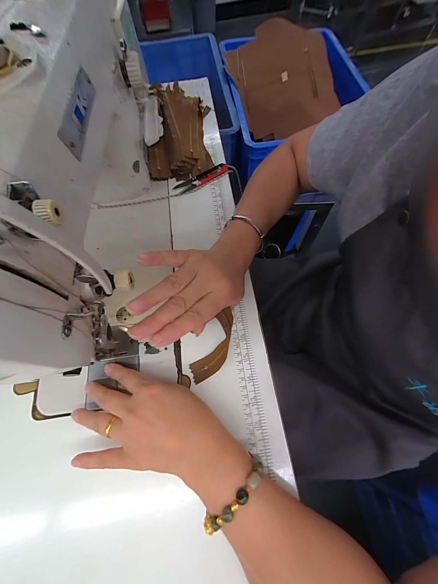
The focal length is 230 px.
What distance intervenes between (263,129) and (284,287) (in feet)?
1.426

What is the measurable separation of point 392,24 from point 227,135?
2.227 metres

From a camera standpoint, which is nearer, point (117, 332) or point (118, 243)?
point (117, 332)

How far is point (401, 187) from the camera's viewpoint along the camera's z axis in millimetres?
236

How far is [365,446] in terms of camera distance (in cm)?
34.9

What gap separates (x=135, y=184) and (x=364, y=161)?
33.2 cm

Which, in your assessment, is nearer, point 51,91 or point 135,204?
point 51,91

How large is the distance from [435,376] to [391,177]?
19.1 centimetres

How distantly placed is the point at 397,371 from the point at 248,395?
159 mm

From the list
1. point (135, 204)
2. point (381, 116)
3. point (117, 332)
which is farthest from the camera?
point (135, 204)

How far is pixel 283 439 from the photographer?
0.260m

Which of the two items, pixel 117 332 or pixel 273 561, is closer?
pixel 273 561

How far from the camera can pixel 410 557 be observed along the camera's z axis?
521 millimetres

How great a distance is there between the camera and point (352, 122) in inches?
10.57

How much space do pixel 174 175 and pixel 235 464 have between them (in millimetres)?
435

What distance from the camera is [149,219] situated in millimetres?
398

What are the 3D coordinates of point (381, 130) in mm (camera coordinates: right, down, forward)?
(167, -166, 240)

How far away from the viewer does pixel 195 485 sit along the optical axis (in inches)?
8.35

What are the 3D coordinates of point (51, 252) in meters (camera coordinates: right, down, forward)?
(-0.110, -0.026, 0.153)

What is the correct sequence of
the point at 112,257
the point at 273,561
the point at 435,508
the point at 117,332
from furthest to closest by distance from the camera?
the point at 435,508
the point at 112,257
the point at 117,332
the point at 273,561

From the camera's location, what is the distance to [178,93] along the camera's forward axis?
18.32 inches

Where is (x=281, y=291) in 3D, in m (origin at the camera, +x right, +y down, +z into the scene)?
(0.136, 0.000, 0.506)

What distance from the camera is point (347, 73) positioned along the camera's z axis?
2.108 ft
